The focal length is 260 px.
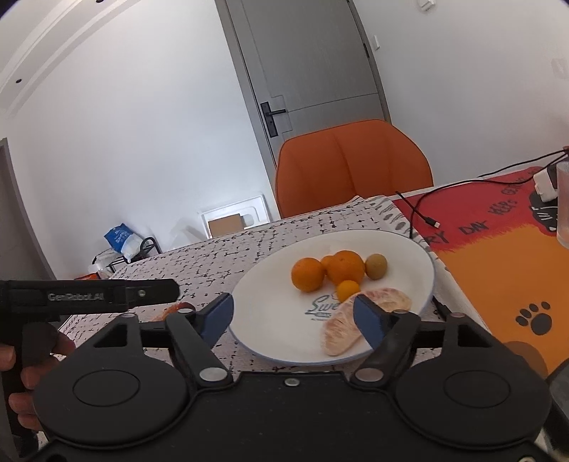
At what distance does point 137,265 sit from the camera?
0.576 m

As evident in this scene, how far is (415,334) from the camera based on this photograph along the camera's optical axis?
0.075m

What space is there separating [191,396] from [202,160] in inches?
71.73

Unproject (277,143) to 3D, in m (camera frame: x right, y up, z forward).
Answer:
(-0.095, 0.591, 1.642)

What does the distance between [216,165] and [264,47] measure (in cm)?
87.2

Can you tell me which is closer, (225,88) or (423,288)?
(423,288)

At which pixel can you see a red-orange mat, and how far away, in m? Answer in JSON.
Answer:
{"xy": [498, 249], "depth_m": 0.262}

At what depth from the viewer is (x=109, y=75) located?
138.5cm

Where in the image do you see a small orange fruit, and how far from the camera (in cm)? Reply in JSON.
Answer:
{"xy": [347, 290], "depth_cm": 24.6}

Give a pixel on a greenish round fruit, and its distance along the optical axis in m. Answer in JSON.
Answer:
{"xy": [376, 266], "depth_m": 0.269}

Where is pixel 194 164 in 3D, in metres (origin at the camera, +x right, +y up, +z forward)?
(-0.674, 0.487, 1.695)

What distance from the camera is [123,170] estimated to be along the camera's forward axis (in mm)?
1693

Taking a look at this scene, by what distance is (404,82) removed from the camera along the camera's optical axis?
1157mm

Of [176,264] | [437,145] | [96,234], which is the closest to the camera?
[176,264]

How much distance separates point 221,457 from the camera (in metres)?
0.032

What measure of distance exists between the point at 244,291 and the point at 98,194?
2168mm

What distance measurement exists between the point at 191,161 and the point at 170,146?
0.198 m

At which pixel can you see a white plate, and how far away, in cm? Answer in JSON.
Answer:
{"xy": [409, 249], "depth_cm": 26.0}

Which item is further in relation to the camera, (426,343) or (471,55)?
(471,55)

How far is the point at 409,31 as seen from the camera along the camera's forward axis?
0.857 metres

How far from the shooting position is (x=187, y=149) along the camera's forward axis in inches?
65.12
